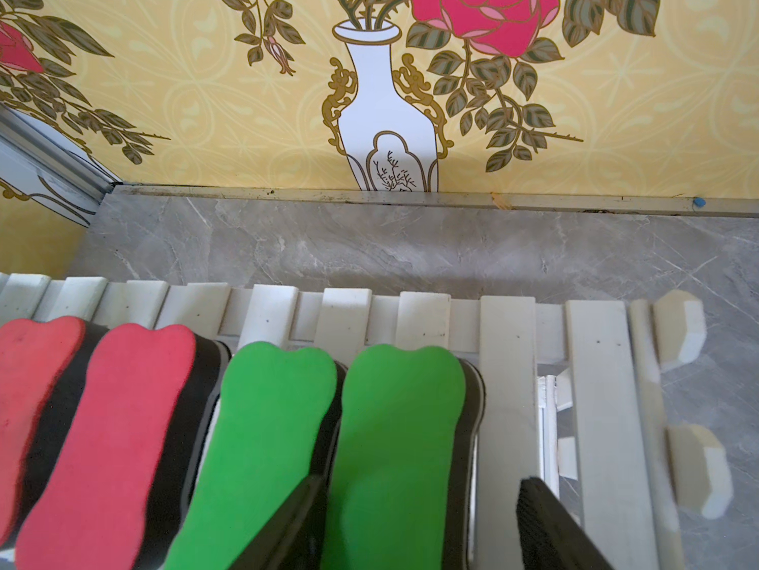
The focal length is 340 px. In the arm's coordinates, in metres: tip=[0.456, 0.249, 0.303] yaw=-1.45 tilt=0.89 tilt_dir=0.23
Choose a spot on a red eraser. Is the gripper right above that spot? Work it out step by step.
Red eraser: pixel (103, 521)
Spot straight below the gripper: (418, 496)
Error right in the image ≈ -0.088 m
Error up in the image ≈ -0.008 m
Image right, in the arm's axes = (cos(yaw), sin(yaw)) = (cos(-1.45), sin(-1.45)) = (0.121, -0.993)
Image up, in the arm's axes = (-sin(yaw), cos(yaw)) = (0.993, 0.121)
Move = error right · image right + error up · image up = -0.088 · (0.121, -0.993) + (-0.008) · (0.993, 0.121) = (-0.019, 0.086) m
Target = tip + move = (0.456, 0.249) + (-0.019, 0.086) = (0.437, 0.335) m
Distance to move = √((-0.019)² + 0.086²) = 0.088 m
Lined up (within 0.02 m)? 0.088 ≥ 0.02, so no
